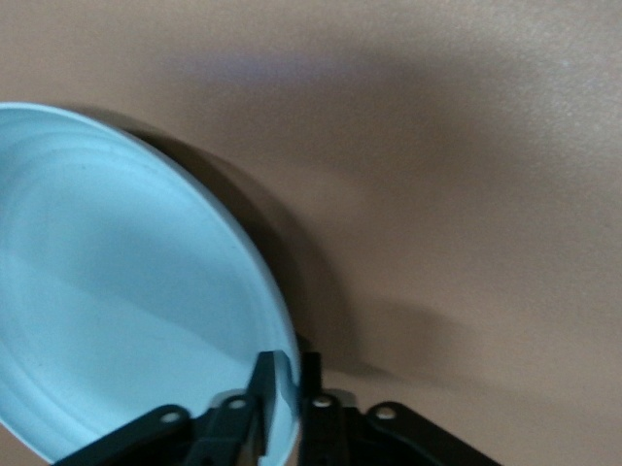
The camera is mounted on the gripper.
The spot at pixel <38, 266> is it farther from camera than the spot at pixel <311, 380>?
Yes
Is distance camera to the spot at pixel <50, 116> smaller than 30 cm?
Yes
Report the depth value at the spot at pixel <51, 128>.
Approx. 14.2 cm
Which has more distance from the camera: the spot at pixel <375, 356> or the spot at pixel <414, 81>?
The spot at pixel <375, 356>
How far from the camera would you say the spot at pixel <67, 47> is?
Approx. 14.2 cm
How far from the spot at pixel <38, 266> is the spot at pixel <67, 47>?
Approx. 10.2 cm
